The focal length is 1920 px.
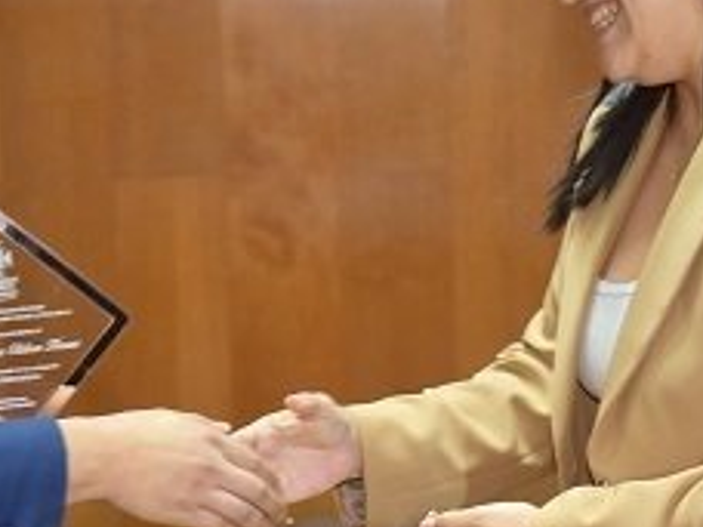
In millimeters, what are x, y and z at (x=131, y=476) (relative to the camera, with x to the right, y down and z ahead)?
(-238, 229, 2058)

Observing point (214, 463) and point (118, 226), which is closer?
point (214, 463)

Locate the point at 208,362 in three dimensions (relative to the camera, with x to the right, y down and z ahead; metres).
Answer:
(-0.31, 0.21, 4.14)

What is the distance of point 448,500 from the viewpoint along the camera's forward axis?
2386mm

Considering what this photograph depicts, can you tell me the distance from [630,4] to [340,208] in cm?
211

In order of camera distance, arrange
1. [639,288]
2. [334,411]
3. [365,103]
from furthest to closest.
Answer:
[365,103]
[334,411]
[639,288]

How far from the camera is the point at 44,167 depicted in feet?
13.5

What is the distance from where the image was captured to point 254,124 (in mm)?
4097

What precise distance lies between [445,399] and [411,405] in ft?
0.14

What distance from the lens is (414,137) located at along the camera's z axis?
4096mm

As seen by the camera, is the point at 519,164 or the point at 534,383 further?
the point at 519,164

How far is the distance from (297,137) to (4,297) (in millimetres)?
1644

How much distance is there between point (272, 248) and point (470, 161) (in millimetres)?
461

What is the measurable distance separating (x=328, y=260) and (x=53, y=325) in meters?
1.62

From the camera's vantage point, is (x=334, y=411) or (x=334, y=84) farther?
(x=334, y=84)

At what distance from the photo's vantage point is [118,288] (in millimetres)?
4111

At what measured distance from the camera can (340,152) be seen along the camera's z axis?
4100 millimetres

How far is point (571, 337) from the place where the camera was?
7.06 feet

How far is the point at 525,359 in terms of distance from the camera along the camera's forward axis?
8.04 ft

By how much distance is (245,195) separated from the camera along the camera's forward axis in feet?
13.5

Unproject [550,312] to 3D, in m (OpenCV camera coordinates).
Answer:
(0.25, 0.06, 2.46)

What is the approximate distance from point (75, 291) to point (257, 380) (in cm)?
163

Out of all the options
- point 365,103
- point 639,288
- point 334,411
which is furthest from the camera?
point 365,103
